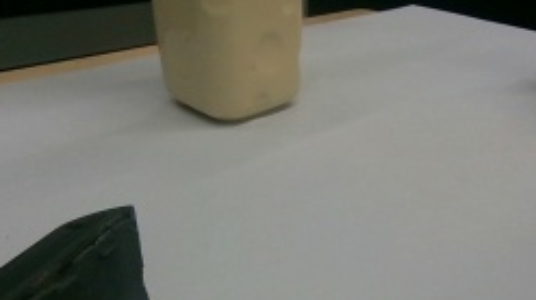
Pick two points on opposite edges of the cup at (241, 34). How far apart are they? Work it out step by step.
Real size ~ 10.0 cm
Opposite edges: (157, 34), (300, 34)
Size in the image = 300 - 157 = 143 px
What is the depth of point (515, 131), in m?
0.355
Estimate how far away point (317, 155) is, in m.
0.306
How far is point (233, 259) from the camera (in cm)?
21.7
